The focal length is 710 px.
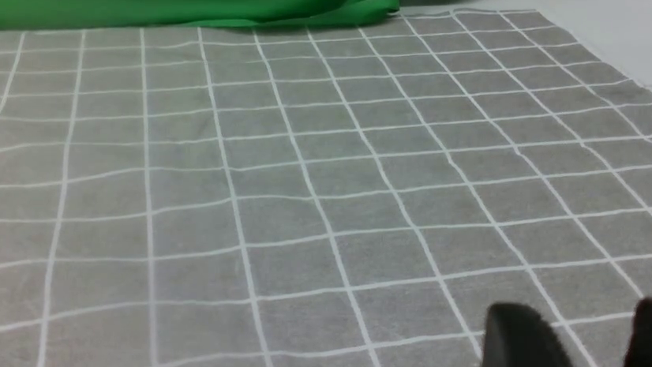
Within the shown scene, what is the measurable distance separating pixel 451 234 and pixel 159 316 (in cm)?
14.7

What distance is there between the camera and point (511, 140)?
43.6cm

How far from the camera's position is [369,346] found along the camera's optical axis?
0.956ft

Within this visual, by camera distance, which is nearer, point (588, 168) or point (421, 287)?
point (421, 287)

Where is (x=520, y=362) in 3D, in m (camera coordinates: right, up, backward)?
(0.027, -0.024, -0.100)

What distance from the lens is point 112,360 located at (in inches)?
10.84

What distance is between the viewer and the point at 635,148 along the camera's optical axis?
43.8cm

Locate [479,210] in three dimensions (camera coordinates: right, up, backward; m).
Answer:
(0.079, -0.014, -0.373)

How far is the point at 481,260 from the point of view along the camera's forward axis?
0.34 meters

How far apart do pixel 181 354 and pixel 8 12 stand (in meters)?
0.37

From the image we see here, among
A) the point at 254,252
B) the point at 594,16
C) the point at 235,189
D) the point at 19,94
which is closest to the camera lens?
the point at 254,252

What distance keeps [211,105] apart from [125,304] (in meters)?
0.18

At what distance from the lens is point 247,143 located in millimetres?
414

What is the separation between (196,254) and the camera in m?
0.33

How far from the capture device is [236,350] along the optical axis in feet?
0.93

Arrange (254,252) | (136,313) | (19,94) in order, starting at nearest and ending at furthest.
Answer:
(136,313) < (254,252) < (19,94)

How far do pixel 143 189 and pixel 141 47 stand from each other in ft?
0.59

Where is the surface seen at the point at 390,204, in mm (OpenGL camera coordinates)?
(33, -11, -373)

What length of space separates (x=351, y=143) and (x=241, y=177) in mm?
75

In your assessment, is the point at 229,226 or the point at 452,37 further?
the point at 452,37

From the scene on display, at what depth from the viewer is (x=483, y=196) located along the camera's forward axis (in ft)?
1.26

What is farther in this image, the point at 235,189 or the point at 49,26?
the point at 49,26

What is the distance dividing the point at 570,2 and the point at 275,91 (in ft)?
1.05
